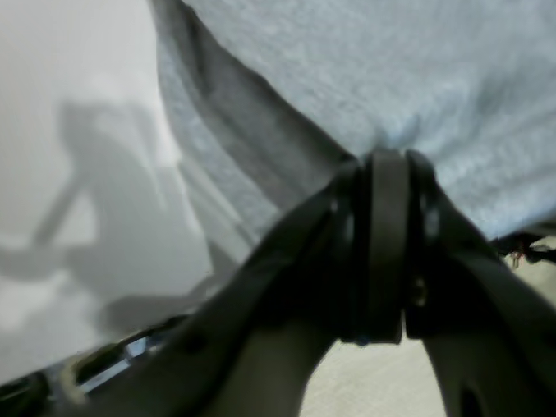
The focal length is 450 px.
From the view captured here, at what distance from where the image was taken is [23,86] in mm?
294

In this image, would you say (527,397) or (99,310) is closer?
(527,397)

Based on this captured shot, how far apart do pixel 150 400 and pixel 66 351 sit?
28.4 cm

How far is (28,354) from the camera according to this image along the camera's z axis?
0.311 metres

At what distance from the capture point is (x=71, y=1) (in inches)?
11.39

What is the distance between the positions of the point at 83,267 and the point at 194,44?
0.153m

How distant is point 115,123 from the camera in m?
0.300

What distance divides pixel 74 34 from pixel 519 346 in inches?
11.97

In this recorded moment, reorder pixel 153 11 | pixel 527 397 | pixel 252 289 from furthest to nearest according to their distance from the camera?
pixel 153 11 > pixel 252 289 > pixel 527 397

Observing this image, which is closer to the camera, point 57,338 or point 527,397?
point 527,397

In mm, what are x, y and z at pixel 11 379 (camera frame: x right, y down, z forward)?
(-158, 105, 312)

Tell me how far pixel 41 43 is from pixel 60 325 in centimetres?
16.9

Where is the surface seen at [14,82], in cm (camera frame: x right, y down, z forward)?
(-14.7, -7.3, 29.3)

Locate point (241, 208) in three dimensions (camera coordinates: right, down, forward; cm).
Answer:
(-2.1, 0.0, 30.5)

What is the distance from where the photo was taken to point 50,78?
294 mm

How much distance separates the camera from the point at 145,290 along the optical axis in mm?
311

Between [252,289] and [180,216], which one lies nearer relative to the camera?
[252,289]

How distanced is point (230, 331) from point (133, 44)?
0.266 m

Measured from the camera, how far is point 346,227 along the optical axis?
9.9 centimetres

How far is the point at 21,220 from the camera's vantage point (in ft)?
0.993

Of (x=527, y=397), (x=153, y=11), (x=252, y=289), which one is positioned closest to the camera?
(x=527, y=397)

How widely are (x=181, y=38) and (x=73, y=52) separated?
6.2 centimetres

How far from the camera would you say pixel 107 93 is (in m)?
0.297
